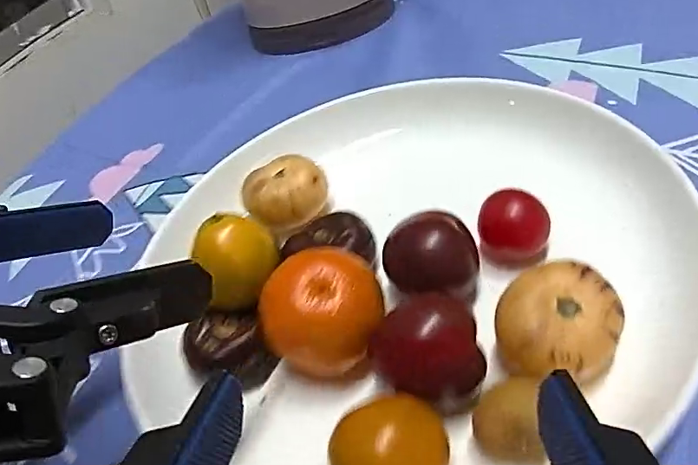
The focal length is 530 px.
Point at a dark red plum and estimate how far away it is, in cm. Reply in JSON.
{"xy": [430, 347], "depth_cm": 17.0}
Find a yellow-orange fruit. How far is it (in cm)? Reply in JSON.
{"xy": [235, 260], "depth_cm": 19.8}
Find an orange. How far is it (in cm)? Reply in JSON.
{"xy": [320, 313], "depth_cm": 18.6}
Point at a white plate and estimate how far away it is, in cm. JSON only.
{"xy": [570, 126], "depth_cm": 26.2}
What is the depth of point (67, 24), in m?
1.147
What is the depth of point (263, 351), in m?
0.209
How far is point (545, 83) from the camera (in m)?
0.352
